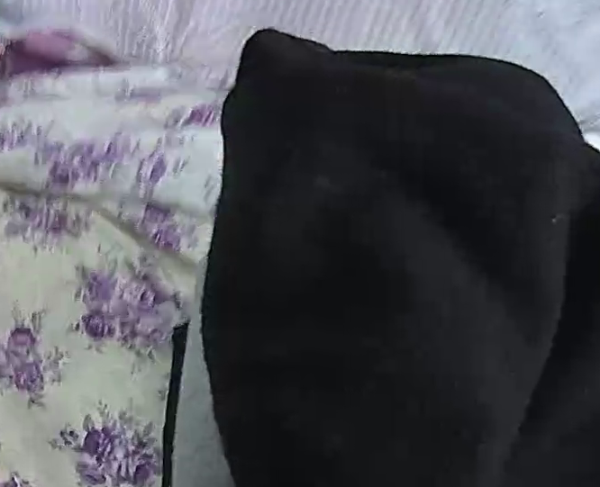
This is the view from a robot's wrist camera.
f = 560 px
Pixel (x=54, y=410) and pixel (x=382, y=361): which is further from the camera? pixel (x=54, y=410)
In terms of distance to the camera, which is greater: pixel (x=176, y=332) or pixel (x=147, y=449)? pixel (x=176, y=332)
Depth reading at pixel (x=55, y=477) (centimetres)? 23.5
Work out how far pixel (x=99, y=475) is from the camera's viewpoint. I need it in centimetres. 24.5
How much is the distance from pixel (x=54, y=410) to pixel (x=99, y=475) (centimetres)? 4.2
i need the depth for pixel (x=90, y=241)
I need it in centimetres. 32.3
